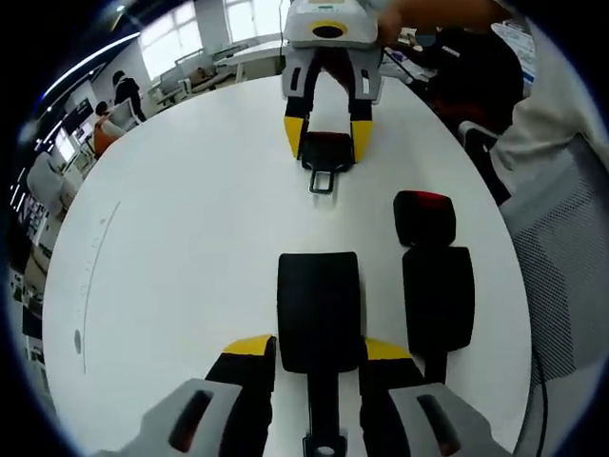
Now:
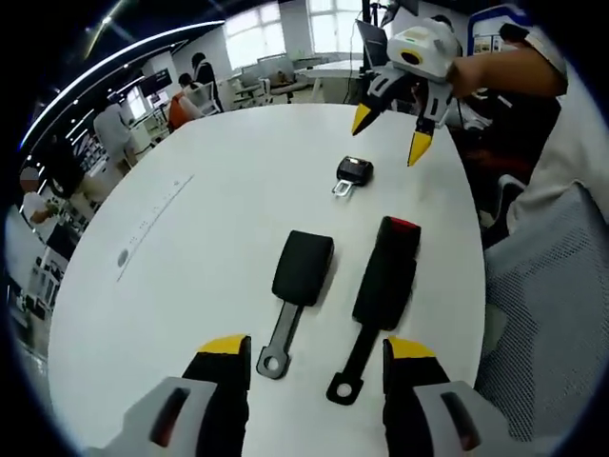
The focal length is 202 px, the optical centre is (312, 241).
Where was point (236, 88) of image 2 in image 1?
[157, 97]
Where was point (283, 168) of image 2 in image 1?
[225, 164]
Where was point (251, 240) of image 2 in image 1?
[214, 291]
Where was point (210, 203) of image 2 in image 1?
[142, 244]
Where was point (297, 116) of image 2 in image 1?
[224, 102]
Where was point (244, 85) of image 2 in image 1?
[164, 92]
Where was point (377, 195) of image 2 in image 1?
[369, 174]
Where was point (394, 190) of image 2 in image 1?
[386, 160]
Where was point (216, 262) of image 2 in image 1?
[179, 339]
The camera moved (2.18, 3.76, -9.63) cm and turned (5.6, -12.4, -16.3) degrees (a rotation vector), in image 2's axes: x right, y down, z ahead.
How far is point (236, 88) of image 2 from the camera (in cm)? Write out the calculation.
Match in image 1: (157, 97)
Lens distortion: too large to triangulate
Depth ≈ 284.0 cm
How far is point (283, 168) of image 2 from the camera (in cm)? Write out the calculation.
Match in image 1: (225, 164)
Lens distortion: too large to triangulate
Depth ≈ 33.8 cm
